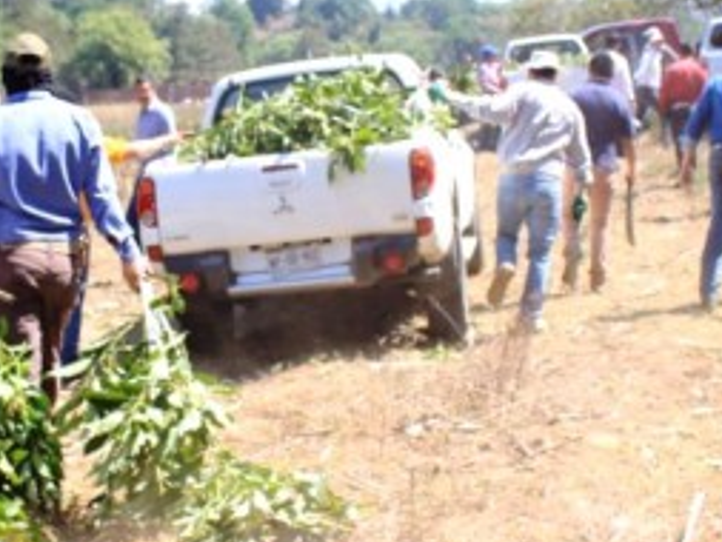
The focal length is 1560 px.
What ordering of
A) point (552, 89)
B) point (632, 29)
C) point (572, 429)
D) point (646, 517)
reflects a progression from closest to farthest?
point (646, 517) → point (572, 429) → point (552, 89) → point (632, 29)

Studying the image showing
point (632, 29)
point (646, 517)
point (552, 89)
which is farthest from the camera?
point (632, 29)

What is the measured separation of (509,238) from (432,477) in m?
3.67

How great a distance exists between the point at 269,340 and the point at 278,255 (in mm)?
1180

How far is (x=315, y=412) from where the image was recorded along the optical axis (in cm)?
799

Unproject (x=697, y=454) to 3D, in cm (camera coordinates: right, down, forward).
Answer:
(141, 77, 664)

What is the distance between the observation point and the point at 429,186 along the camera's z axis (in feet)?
28.5

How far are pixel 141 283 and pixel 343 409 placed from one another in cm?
201

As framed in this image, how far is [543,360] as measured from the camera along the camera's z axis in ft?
28.6

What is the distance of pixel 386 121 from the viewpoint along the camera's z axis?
9.16 metres

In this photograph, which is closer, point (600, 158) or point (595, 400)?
point (595, 400)

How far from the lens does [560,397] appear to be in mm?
7728

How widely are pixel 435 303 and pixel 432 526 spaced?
3.72 m

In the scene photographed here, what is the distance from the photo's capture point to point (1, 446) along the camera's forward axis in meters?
5.89

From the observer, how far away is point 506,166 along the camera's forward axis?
9.76 m

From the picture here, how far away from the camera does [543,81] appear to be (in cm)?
981

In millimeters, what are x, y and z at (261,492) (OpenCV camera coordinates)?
(-365, 802, 5724)

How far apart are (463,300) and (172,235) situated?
183 centimetres

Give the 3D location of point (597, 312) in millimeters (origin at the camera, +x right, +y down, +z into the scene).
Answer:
(1566, 270, 10436)

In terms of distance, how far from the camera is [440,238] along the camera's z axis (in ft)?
29.2

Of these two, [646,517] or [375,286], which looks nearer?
[646,517]

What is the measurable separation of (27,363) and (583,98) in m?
6.28

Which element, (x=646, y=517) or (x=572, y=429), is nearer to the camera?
(x=646, y=517)
